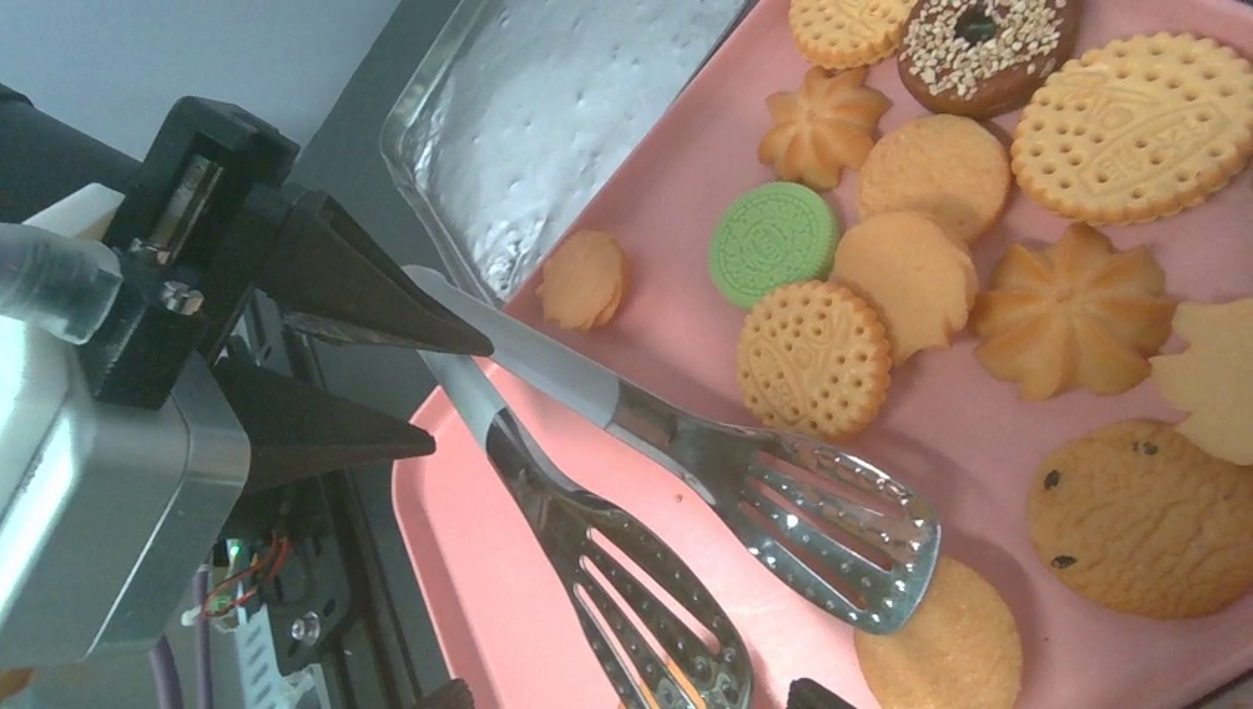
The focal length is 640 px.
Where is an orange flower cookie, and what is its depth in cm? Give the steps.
Pixel: (816, 144)
Opposite edges: (795, 180), (841, 73)
Size in the image = sqrt((841 - 795)^2 + (180 - 73)^2) = 116 px
Physical size: about 3.5 cm
Distance from the camera = focal length * physical size / size in the image = 640 * 3.5 / 116 = 19.3 cm
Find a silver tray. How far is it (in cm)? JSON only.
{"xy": [550, 77], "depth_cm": 29.6}
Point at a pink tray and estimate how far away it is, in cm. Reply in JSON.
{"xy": [1107, 658], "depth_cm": 13.8}
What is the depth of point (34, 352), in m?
0.081
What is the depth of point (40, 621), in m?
0.087
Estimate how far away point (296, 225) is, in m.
0.130
